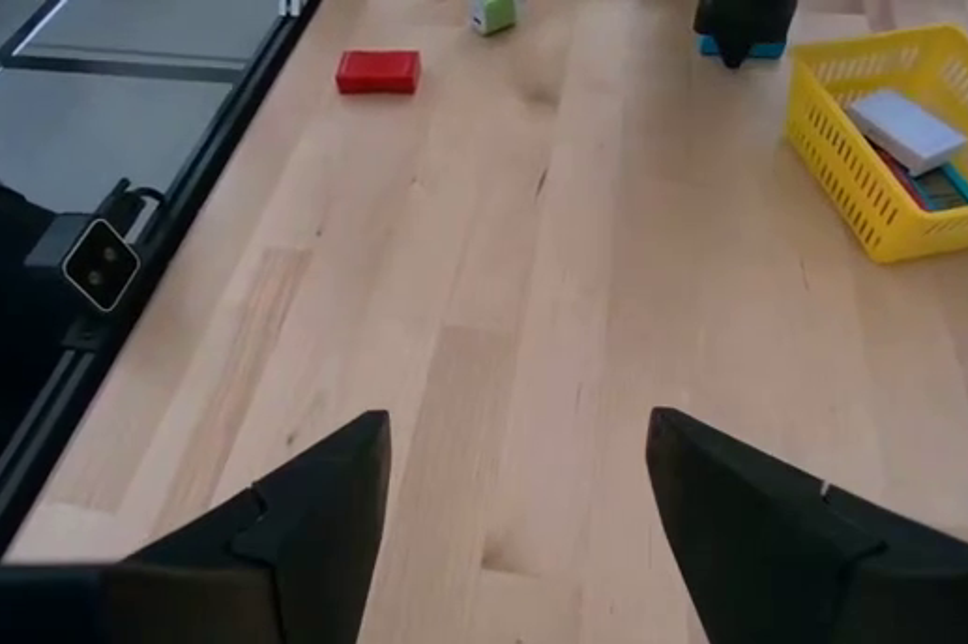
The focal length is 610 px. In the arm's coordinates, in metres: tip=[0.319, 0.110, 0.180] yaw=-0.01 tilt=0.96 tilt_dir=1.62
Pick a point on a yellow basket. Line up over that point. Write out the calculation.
Yellow basket: pixel (922, 139)
Spot straight below the gripper: (528, 620)
Gap right in the picture ≈ 0.252 m
Gap up in the picture ≈ 0.263 m
Picture right, in the arm's axes = (cos(yaw), sin(yaw)) = (cos(-0.01), sin(-0.01)) = (1.000, -0.010)
Picture up, in the arm's axes = (-sin(yaw), cos(yaw)) = (0.010, 1.000)
Move = gap right * picture right + gap up * picture up = 0.252 * (1.000, -0.010) + 0.263 * (0.010, 1.000) = (0.255, 0.260) m
Target = tip + move = (0.319, 0.110) + (0.255, 0.260) = (0.574, 0.370) m
Length of the move = sqrt(0.255^2 + 0.260^2) = 0.364 m
Already lined up (within 0.02 m)? 0.364 >= 0.02, so no
